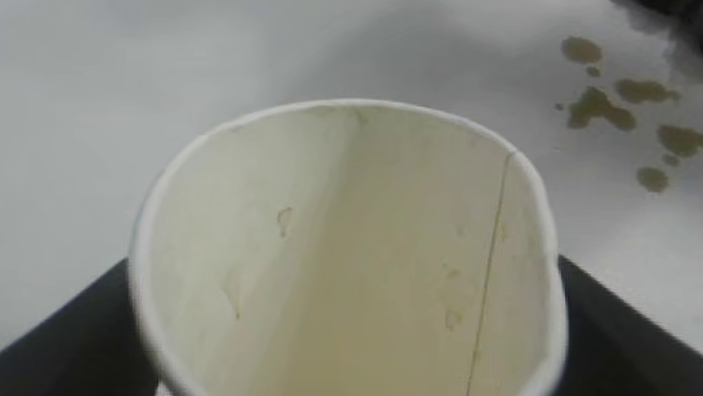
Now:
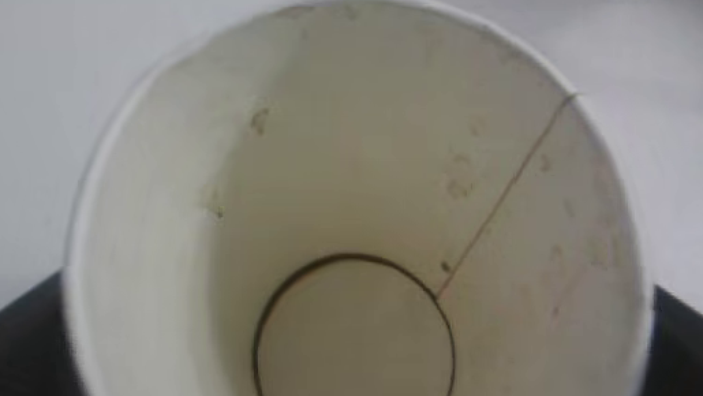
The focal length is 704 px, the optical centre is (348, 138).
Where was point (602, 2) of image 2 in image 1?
[612, 208]
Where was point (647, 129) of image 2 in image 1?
hidden
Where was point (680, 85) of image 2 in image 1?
out of view
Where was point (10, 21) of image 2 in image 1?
out of view
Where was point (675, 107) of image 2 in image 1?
out of view
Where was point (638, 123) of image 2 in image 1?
hidden
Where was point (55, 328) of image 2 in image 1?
on the gripper
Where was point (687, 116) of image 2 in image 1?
out of view
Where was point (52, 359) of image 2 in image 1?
on the gripper
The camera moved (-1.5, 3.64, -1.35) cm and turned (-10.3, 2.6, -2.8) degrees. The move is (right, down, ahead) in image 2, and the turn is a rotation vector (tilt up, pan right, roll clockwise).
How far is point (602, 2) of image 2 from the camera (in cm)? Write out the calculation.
Match in image 1: (612, 208)
Lens distortion: small
Corrected for the turn = (612, 208) rotated by (10.3, -2.6, 2.8) degrees = (575, 93)
Disparity in y = 93 − 2 = 91 px
Pixels from centre = 93 − 138 = -45 px
Depth = (focal length × move down − pixels from centre × move ahead) / disparity = (704 × 3.64 − (-45) × (-1.35)) / 91 = (2562.56 − 60.75) / 91 = 2501.81 / 91 = 27.5 cm
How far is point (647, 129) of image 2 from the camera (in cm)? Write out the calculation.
Match in image 1: hidden, so can't triangulate
Estimated depth ≈ 25.3 cm
